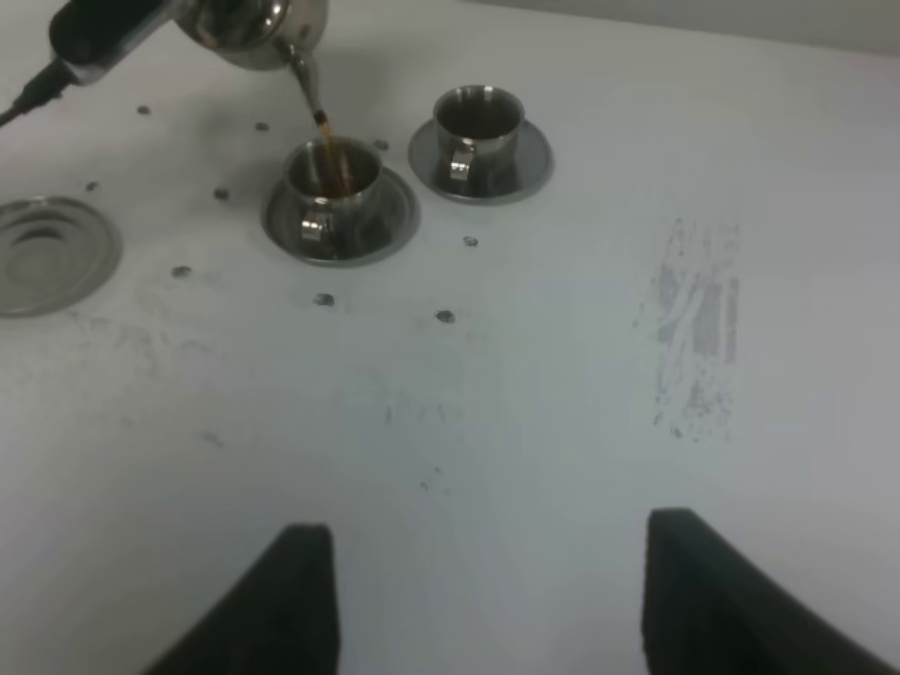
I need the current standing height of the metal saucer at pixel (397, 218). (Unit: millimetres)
16 mm
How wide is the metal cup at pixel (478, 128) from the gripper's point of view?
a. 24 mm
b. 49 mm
b
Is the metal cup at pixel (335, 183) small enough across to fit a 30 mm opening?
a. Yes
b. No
b
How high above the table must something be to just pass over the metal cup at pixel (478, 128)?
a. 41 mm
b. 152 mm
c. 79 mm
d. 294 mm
a
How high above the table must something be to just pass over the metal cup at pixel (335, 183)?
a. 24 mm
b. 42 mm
b
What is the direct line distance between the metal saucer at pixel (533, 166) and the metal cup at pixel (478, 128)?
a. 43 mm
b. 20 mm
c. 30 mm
a
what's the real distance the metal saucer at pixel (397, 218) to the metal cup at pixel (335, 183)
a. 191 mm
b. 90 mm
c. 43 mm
c
